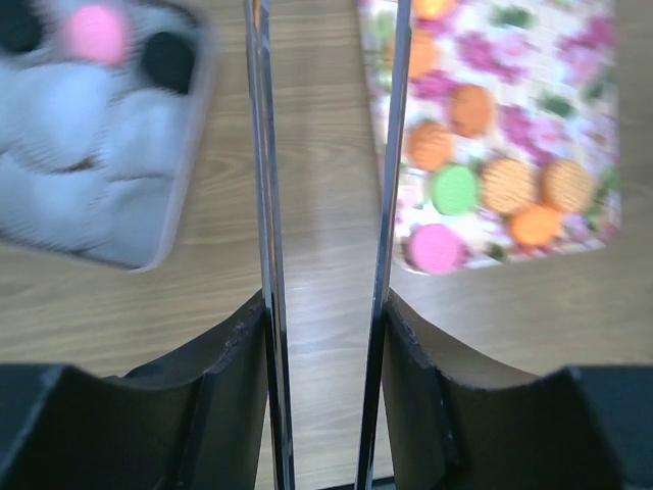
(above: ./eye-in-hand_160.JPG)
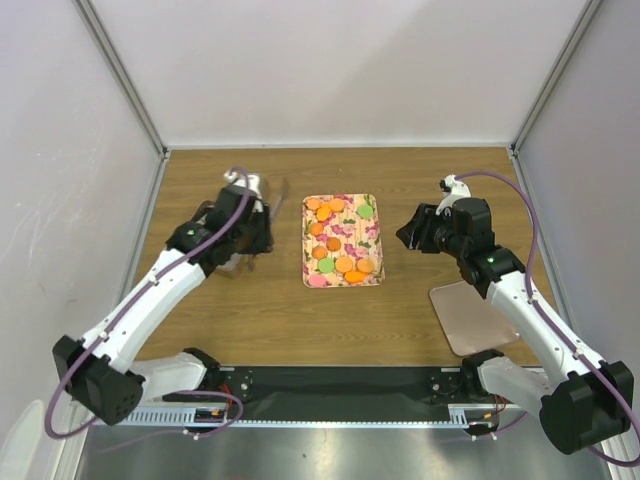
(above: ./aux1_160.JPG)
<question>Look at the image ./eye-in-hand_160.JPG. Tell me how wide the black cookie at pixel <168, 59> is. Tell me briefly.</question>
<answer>Just about 0.036 meters.</answer>
